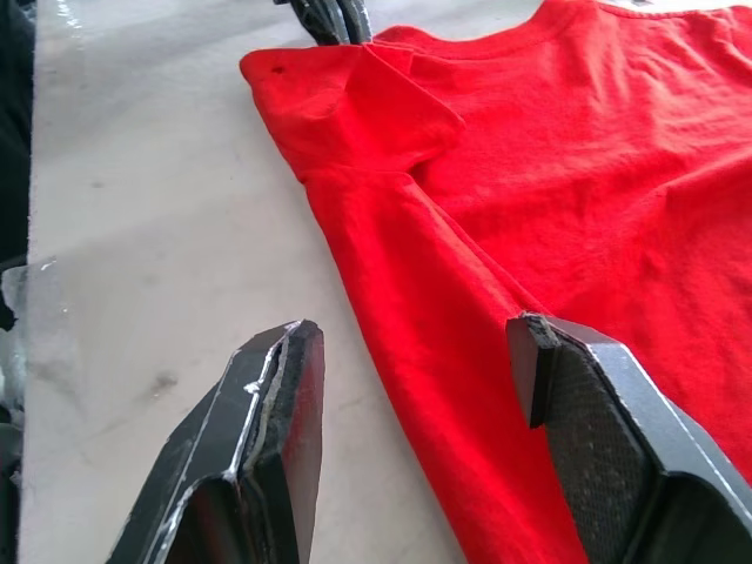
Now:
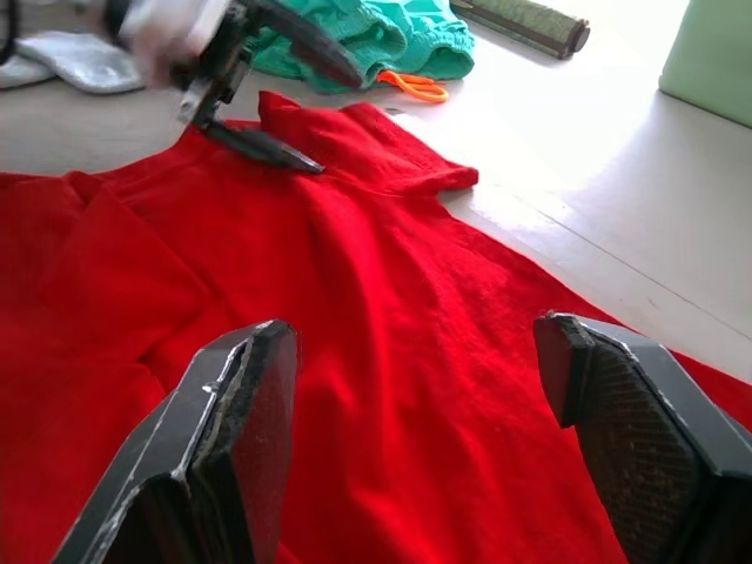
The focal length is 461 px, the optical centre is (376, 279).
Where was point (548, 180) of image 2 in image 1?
out of view
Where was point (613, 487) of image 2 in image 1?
on the gripper
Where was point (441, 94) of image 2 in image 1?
out of view
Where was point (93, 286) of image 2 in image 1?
[329, 133]
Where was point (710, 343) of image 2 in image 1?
out of view
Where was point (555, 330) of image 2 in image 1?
on the gripper
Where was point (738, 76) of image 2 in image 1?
out of view
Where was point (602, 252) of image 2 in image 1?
out of view
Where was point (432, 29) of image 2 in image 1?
out of view
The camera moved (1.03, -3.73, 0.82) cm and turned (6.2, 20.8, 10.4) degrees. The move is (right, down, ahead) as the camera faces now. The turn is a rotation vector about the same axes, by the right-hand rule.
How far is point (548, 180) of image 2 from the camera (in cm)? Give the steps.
Match in image 1: out of view, so can't triangulate
Estimated depth ≈ 30.1 cm
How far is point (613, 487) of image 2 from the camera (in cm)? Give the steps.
Match in image 1: it moves with the camera, so can't triangulate
Estimated depth ≈ 7.3 cm
